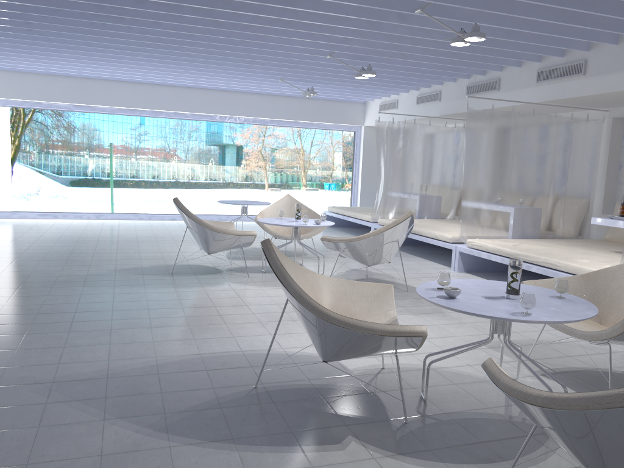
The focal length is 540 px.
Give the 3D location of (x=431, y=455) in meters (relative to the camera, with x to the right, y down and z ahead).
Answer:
(0.48, 0.88, 2.14)

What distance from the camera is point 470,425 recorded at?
2.41 m

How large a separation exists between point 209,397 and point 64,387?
2.33 feet

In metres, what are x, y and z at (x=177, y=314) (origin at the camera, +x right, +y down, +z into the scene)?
(-0.98, 0.59, 3.94)

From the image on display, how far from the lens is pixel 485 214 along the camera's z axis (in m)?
6.24

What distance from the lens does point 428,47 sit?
5851 millimetres

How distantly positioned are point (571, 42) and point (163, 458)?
5.58 metres

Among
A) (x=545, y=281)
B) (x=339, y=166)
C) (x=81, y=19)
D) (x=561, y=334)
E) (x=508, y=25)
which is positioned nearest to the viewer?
(x=545, y=281)

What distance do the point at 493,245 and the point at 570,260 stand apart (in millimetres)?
929

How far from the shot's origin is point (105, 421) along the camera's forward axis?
229 cm

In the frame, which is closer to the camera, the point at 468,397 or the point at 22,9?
the point at 468,397

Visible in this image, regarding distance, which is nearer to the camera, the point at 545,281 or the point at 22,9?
the point at 545,281

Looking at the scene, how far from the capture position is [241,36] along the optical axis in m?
5.87

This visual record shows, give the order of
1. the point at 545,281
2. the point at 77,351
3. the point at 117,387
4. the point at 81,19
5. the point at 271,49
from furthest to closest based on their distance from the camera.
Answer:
the point at 271,49
the point at 81,19
the point at 545,281
the point at 77,351
the point at 117,387

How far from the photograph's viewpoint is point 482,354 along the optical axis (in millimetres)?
3375

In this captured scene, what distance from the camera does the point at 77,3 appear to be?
5005 mm

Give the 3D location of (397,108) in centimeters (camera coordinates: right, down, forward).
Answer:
(152, -225, 966)

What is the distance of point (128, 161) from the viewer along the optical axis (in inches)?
445

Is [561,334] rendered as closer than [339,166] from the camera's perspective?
Yes

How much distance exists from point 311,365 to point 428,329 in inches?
45.4

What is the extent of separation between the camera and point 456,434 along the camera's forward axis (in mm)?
2325

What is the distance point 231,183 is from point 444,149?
5281 mm

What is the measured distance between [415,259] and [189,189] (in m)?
6.39
